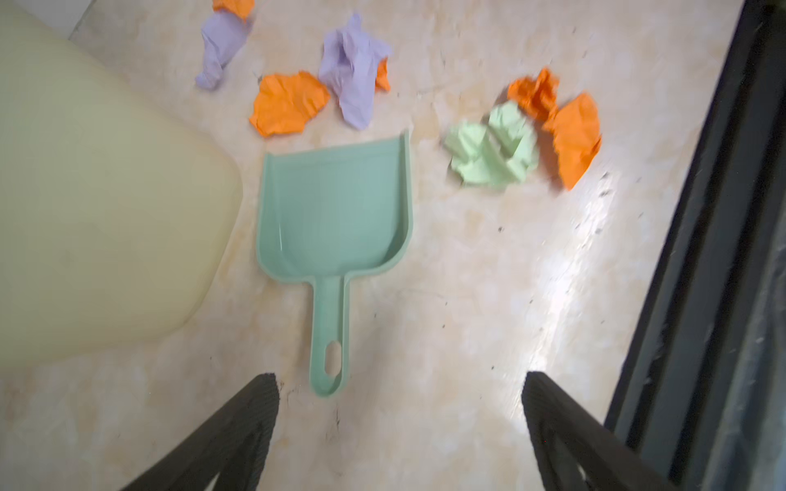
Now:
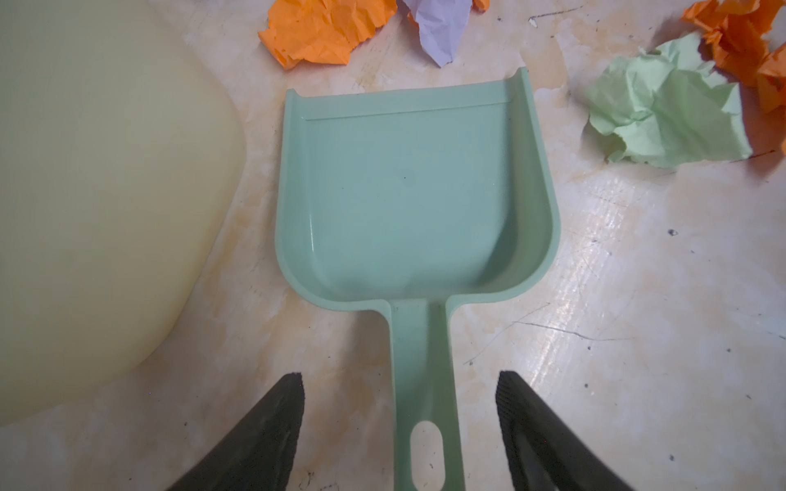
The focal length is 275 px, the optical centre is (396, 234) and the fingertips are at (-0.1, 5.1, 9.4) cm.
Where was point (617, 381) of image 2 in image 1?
[461, 323]
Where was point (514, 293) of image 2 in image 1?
[386, 268]
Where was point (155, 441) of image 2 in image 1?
[194, 368]
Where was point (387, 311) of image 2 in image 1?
[313, 281]
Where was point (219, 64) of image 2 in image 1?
[224, 137]
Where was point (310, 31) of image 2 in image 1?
[280, 112]
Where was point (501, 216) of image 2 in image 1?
[395, 224]
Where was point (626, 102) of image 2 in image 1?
[463, 150]
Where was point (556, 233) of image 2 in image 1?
[411, 230]
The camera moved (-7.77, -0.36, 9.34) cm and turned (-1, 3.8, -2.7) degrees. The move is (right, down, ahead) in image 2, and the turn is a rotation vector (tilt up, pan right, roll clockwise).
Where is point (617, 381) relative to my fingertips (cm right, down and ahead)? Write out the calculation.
In image 1: (461, 323)
Lens distortion: small
With the camera's turn undone = (461, 323) rotated by (1, -3.8, 2.7) degrees = (438, 319)
Shift in x = 438 - 617 = -179 px
Pixels from centre = 438 - 396 = 42 px
Depth = (focal length · move right - pixels from centre · move ahead) / shift = (275 · (-7.77) - 42 · 9.34) / (-179) = (-2136.75 - 392.28) / (-179) = -2529.03 / (-179) = 14.1 cm
Right of the camera ≈ 11.3 cm
Down from the camera ≈ 7.0 cm
From the fingertips = (right, down, depth) - fingertips = (11.3, 7.0, 14.1) - (-0.1, 5.1, 9.4) = (11.4, 1.9, 4.7) cm
Would closing now pinch that exact spot? no
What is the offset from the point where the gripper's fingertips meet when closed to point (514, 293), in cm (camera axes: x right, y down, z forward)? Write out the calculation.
In image 1: (386, 268)
Lens distortion: small
With the camera's turn undone = (386, 268) rotated by (1, -3.8, 2.7) degrees = (366, 262)
Shift in x = 366 - 514 = -148 px
Pixels from centre = 366 - 396 = -30 px
Depth = (focal length · move right - pixels from centre · move ahead) / shift = (275 · (-7.77) - (-30) · 9.34) / (-148) = (-2136.75 - (-280.2)) / (-148) = -1856.55 / (-148) = 12.5 cm
Right of the camera ≈ 5.4 cm
Down from the camera ≈ 2.5 cm
From the fingertips = (right, down, depth) - fingertips = (5.4, 2.5, 12.5) - (-0.1, 5.1, 9.4) = (5.5, -2.6, 3.1) cm
Would closing now pinch that exact spot? no
